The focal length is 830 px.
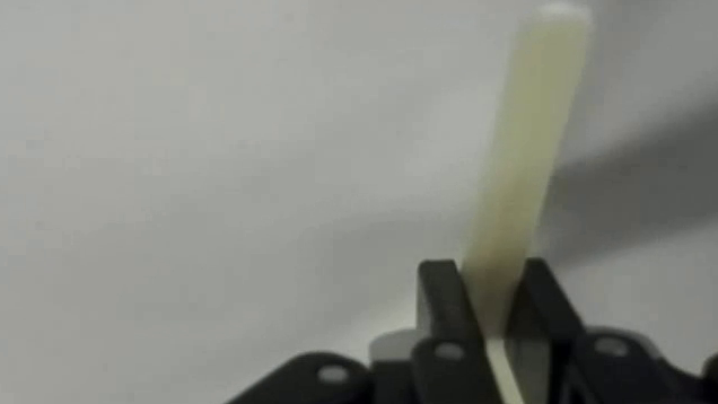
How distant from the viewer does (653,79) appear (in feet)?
0.571

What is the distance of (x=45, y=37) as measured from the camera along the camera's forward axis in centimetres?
16.0

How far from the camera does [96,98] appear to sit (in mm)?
172

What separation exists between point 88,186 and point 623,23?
121 mm

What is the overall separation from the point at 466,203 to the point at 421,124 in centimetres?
2.7

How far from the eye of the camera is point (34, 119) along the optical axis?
0.574 ft

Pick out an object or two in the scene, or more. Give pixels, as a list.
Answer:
- white spoon [532,124]

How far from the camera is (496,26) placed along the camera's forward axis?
0.537 feet

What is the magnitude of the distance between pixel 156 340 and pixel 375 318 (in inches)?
2.45

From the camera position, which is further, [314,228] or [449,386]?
[314,228]

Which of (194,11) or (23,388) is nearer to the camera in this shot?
(194,11)

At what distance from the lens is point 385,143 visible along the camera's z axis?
18.4 centimetres

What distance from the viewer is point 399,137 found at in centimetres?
18.3

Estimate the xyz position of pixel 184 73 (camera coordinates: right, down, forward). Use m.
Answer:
(-0.036, -0.026, 0.168)

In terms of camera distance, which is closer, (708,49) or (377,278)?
(708,49)

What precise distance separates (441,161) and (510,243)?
3.3cm

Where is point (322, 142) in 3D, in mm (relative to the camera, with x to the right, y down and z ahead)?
(-8, -13, 183)

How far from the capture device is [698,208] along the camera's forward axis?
202 mm
